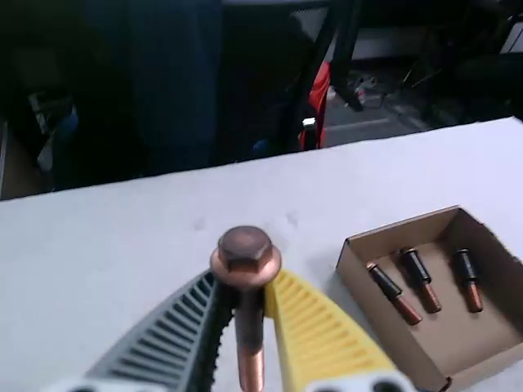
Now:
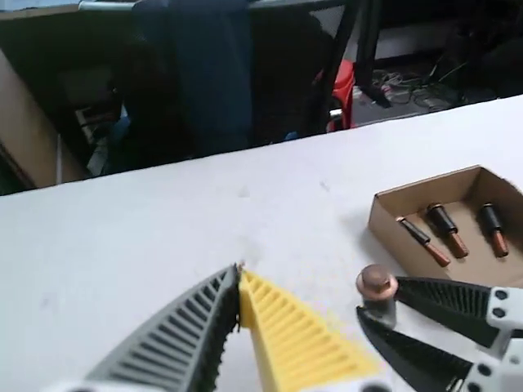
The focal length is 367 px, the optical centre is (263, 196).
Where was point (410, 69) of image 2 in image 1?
[384, 73]
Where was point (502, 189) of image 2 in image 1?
[481, 233]
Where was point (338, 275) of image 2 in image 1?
hidden
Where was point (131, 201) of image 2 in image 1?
[64, 227]
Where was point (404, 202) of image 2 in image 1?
[376, 246]
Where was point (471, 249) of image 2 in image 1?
[443, 304]
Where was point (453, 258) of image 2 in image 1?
[425, 313]
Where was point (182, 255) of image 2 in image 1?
[119, 302]
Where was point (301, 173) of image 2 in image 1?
[266, 201]
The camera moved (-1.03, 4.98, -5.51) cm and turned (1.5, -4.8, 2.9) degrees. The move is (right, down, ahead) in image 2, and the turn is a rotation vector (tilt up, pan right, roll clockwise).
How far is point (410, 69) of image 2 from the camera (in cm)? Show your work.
Match in image 1: (384, 73)
Lens distortion: small
Corrected for the turn = (384, 73) rotated by (-1.5, 4.8, -2.9) degrees = (412, 73)
Parallax in y = 73 - 69 = 4 px, too small to triangulate
Depth ~ 258.7 cm
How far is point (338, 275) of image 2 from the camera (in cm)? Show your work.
Match in image 1: hidden, so can't triangulate
Depth ~ 38.7 cm
